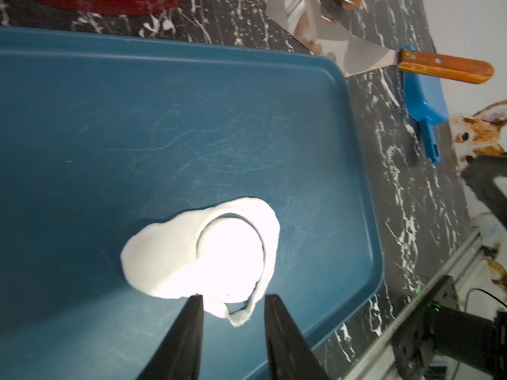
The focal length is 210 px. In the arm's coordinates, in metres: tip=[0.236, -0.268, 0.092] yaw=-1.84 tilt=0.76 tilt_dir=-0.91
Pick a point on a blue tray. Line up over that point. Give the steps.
Blue tray: at (98, 133)
Spot straight below the gripper: (189, 269)
Error right in the image ≈ -0.062 m
Error up in the image ≈ 0.088 m
Image right, in the arm's axes = (cos(yaw), sin(yaw)) = (cos(-1.84), sin(-1.84)) = (-0.266, -0.964)
Image up, in the arm's axes = (-sin(yaw), cos(yaw)) = (0.964, -0.266)
Move = error right * image right + error up * image up = -0.062 * (-0.266, -0.964) + 0.088 * (0.964, -0.266) = (0.101, 0.036) m
Goal = tip + move = (0.236, -0.268) + (0.101, 0.036) = (0.337, -0.232) m
Distance to move = sqrt(0.101^2 + 0.036^2) = 0.107 m
Lined up already (within 0.02 m)? 0.107 >= 0.02, so no
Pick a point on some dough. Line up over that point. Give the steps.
Dough: at (208, 254)
Spot straight below the gripper: (189, 269)
Error right in the image ≈ 0.015 m
Error up in the image ≈ 0.009 m
Image right, in the arm's axes = (cos(yaw), sin(yaw)) = (cos(-1.84), sin(-1.84)) = (-0.266, -0.964)
Image up, in the arm's axes = (-sin(yaw), cos(yaw)) = (0.964, -0.266)
Move = error right * image right + error up * image up = 0.015 * (-0.266, -0.964) + 0.009 * (0.964, -0.266) = (0.005, -0.017) m
Goal = tip + move = (0.236, -0.268) + (0.005, -0.017) = (0.241, -0.285) m
Distance to move = sqrt(0.005^2 + (-0.017)^2) = 0.018 m
Lined up already (within 0.02 m)? 0.018 < 0.02, so yes
